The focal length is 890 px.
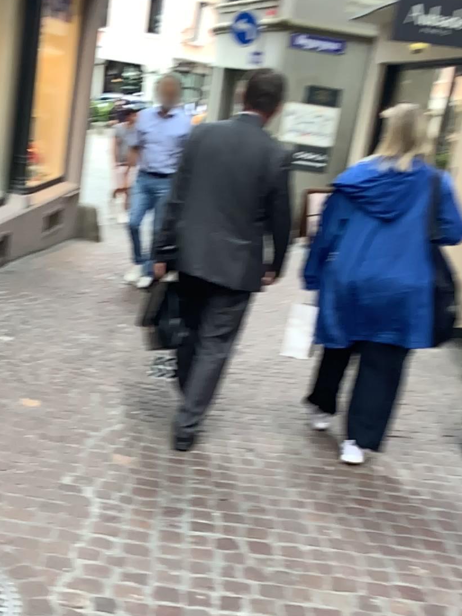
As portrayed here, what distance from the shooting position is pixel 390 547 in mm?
3267

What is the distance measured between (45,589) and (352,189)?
7.39 ft

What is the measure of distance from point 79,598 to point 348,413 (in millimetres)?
1981

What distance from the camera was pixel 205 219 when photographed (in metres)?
3.87

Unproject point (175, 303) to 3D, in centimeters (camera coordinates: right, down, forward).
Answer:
(-24, -2, 395)

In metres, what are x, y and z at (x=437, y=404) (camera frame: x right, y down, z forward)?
(1.12, 0.53, 4.91)

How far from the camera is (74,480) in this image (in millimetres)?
3407

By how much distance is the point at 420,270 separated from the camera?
3929mm

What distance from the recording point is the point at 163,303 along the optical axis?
396 centimetres

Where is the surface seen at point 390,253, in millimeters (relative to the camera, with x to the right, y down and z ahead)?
(688, -233, 3940)

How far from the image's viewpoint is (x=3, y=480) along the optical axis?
327 cm

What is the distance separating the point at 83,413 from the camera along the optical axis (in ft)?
13.9

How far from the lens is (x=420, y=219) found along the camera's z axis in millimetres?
3874

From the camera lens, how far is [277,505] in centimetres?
351
